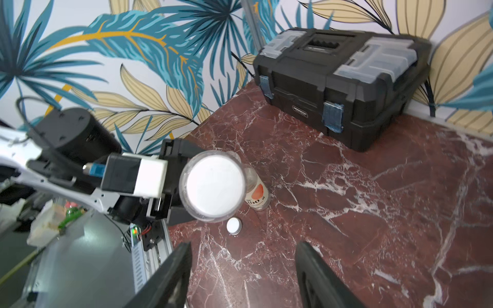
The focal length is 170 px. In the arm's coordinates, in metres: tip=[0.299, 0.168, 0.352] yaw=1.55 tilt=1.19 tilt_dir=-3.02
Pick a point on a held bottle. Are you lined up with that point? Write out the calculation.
Held bottle: at (210, 217)
Where the gripper would land if it went straight down: (298, 292)
Gap right in the image ~ -0.022 m
Gap up in the image ~ 0.020 m
Image right, in the arm's axes = (cos(yaw), sin(yaw)) = (cos(1.55), sin(1.55)) = (0.021, 1.000)
Image up, in the arm's axes = (-sin(yaw), cos(yaw)) = (-1.000, 0.021)
Move = gap right * image right + gap up * image up = -0.022 * (0.021, 1.000) + 0.020 * (-1.000, 0.021) = (-0.020, -0.022) m
Goal = tip + move = (0.299, 0.168) + (-0.020, -0.022) = (0.279, 0.146) m
Distance to move = sqrt((-0.020)**2 + (-0.022)**2) = 0.030 m
Lined up (within 0.02 m)? 0.030 >= 0.02, so no
